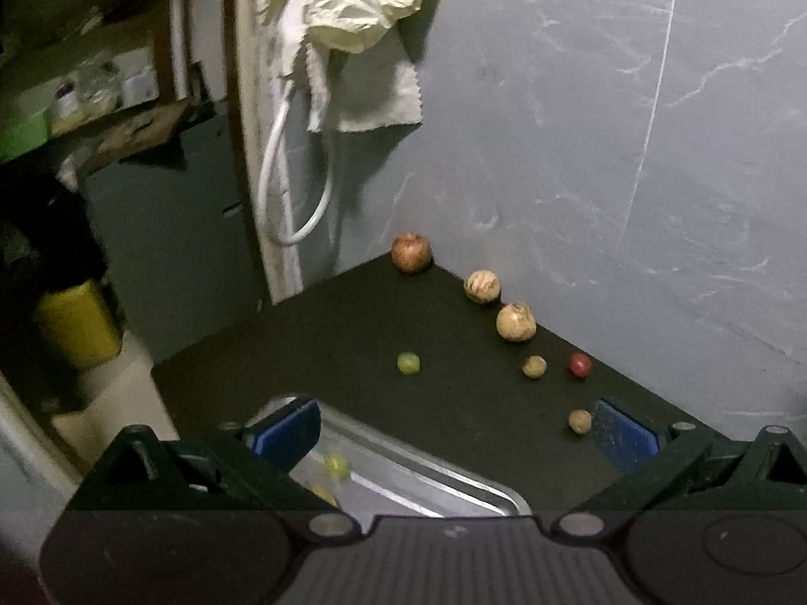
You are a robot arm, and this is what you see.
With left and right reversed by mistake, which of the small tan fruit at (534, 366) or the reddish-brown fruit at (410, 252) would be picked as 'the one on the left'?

the small tan fruit

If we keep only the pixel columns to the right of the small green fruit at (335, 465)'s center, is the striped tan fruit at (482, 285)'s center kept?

yes

